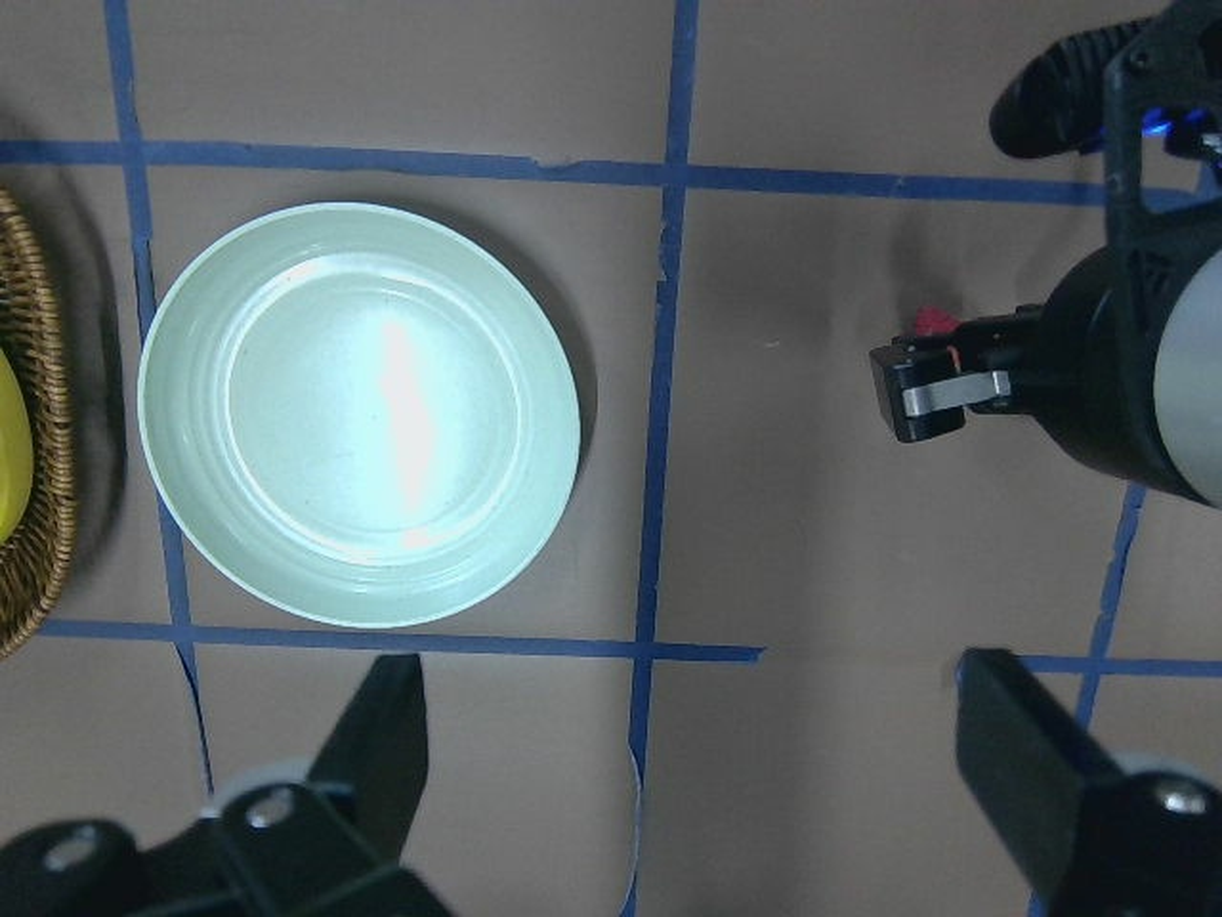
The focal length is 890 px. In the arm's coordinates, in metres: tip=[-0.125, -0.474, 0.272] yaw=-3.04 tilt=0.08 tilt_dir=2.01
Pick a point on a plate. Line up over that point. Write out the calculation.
Plate: pixel (358, 396)
Where the gripper would land: (647, 376)
Offset right in the image: about -0.136 m
Offset up in the image: about -0.006 m
Image right, in the arm's axes = (cos(yaw), sin(yaw)) = (cos(-3.04), sin(-3.04)) = (-0.995, -0.101)
Image up, in the arm's axes = (-sin(yaw), cos(yaw)) = (0.101, -0.995)
Move = offset right * image right + offset up * image up = -0.136 * (-0.995, -0.101) + (-0.006) * (0.101, -0.995) = (0.135, 0.020) m
Target = tip + move = (-0.125, -0.474) + (0.135, 0.020) = (0.010, -0.454) m
Distance to move = sqrt(0.135^2 + 0.020^2) = 0.136 m
Lined up before moving (within 0.02 m)? 0.136 >= 0.02, so no
